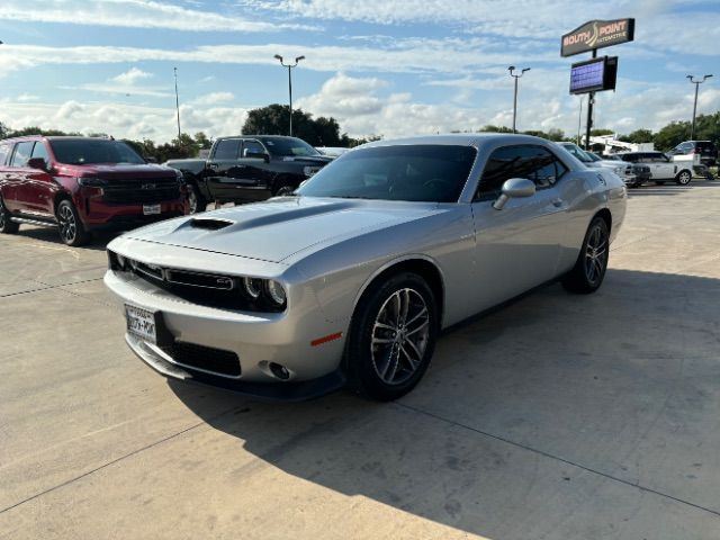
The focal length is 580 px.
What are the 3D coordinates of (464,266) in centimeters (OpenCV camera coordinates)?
(65, -2, 359)

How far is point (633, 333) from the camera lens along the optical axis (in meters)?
4.42

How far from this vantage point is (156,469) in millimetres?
2658

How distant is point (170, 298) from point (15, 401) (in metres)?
1.28

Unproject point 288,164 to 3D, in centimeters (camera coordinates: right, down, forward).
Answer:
(-132, -195, 1066)

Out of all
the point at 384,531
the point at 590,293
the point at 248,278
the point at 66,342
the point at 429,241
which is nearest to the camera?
the point at 384,531

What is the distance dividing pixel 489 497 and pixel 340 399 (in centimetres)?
118

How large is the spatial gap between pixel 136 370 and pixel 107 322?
126cm

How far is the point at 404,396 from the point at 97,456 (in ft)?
5.36

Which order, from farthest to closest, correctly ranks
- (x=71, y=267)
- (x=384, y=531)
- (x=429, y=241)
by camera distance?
1. (x=71, y=267)
2. (x=429, y=241)
3. (x=384, y=531)

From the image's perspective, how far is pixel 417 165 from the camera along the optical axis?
4.10 m

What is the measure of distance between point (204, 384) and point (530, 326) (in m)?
2.76

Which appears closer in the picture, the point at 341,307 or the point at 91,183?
the point at 341,307

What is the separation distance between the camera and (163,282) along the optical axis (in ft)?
10.3

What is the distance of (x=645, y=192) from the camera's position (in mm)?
20141

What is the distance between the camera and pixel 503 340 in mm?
4293

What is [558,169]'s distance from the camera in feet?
16.2

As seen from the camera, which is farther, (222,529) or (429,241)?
(429,241)

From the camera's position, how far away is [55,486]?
2545mm

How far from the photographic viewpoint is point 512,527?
2219mm

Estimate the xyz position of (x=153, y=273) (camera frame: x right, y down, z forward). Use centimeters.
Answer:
(-116, 2, 324)

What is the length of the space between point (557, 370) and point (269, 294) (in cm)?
204

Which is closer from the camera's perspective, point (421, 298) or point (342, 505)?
point (342, 505)
